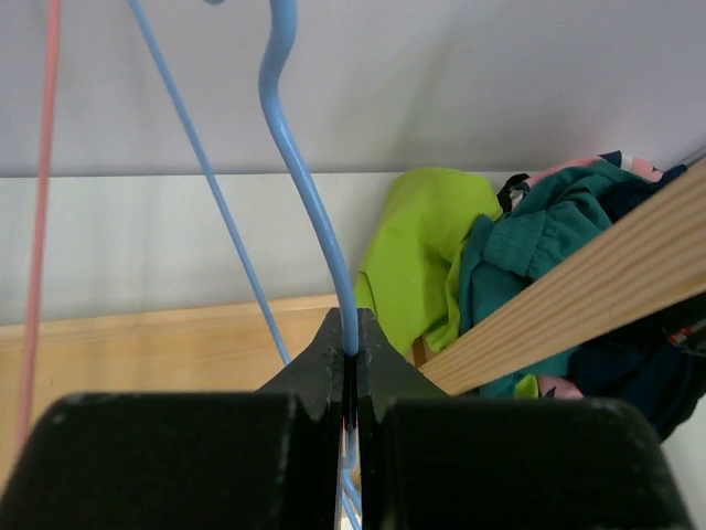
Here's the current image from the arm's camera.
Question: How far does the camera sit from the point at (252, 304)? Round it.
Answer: About 19 inches

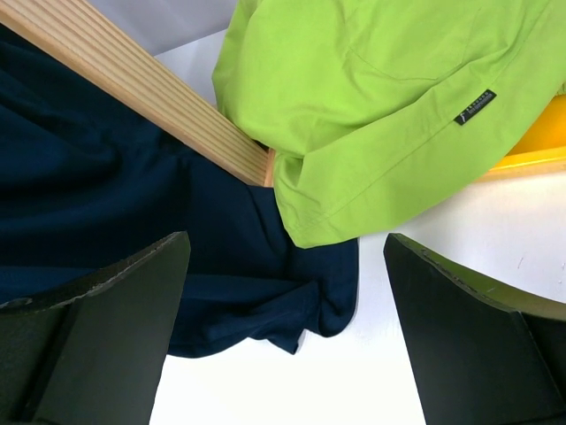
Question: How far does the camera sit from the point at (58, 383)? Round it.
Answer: About 3 inches

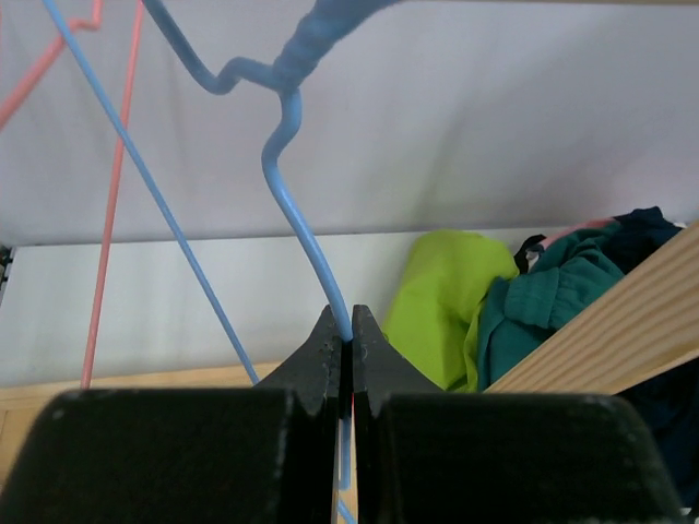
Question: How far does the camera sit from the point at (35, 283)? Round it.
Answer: About 23 inches

